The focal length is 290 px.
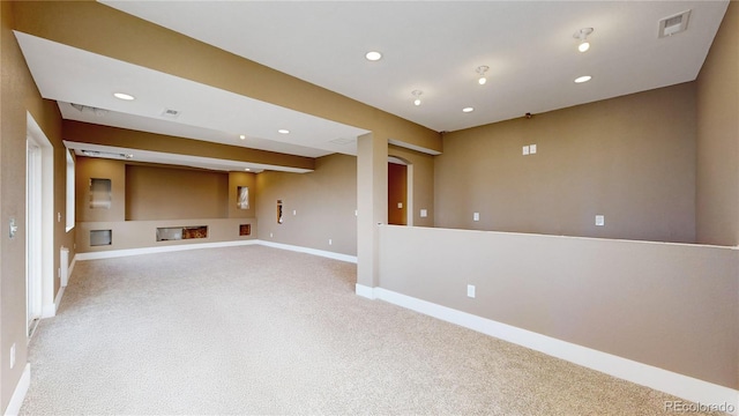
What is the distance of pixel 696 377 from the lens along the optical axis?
2.03 metres

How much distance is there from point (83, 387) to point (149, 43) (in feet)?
8.56

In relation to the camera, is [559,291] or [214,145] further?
[214,145]

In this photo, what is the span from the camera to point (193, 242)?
8812mm

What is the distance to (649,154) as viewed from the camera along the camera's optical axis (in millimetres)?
3398

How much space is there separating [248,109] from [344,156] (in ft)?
12.6

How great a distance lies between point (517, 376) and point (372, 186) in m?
2.71

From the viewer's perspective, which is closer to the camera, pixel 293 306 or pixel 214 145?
pixel 293 306

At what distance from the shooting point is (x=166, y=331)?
9.98 ft

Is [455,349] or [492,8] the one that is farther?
[455,349]

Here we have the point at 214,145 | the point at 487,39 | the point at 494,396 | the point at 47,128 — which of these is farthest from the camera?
the point at 214,145

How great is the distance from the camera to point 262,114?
11.2 feet

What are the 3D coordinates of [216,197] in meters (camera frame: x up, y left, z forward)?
(0.37, 5.14, 9.84)

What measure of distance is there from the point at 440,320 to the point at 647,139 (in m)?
3.21

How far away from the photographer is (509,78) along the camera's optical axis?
3.14 m

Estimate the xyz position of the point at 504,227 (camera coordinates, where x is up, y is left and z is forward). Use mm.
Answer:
(-300, -2116, 4605)

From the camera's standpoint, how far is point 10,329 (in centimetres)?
183

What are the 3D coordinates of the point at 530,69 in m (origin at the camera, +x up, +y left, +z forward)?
(1.40, -1.63, 2.96)

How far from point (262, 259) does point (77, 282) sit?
3175 millimetres

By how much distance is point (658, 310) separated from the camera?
2.17 m

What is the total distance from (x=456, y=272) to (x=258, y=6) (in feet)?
10.2

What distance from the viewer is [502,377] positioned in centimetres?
227

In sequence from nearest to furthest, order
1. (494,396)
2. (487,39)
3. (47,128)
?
(494,396) < (487,39) < (47,128)
